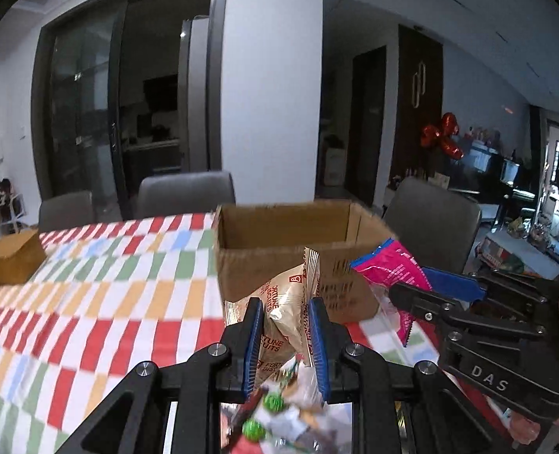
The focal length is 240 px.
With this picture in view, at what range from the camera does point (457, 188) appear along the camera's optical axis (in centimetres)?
247.8

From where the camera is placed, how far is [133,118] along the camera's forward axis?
2.97 meters

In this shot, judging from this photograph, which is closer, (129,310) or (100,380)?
(100,380)

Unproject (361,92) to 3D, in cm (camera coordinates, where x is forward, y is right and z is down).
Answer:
(296.8, 116.8, -197.7)

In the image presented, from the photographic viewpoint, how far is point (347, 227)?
0.43 meters

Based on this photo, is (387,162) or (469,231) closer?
(469,231)

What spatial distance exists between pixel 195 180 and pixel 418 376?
87.4 cm

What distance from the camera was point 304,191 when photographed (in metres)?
1.59

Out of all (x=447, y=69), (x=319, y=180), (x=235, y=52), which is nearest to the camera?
(x=235, y=52)

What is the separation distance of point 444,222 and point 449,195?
97 mm

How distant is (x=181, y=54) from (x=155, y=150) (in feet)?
6.85

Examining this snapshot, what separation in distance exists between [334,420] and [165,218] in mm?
714

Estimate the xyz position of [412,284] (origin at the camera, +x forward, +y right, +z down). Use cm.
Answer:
(15.1, 9.6, 4.0)

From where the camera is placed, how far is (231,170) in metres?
1.44

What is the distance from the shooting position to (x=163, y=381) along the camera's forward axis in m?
0.06

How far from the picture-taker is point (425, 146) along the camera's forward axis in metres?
2.21

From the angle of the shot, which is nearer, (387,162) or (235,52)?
(235,52)

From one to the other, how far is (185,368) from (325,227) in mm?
379

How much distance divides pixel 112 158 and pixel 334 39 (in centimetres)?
341.0

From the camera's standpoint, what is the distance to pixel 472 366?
2.45 inches

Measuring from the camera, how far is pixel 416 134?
2217 mm

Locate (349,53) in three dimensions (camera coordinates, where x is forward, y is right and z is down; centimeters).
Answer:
(292.2, 105.3, -272.1)

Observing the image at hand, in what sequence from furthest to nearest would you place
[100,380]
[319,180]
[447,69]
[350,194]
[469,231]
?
[319,180]
[350,194]
[447,69]
[469,231]
[100,380]
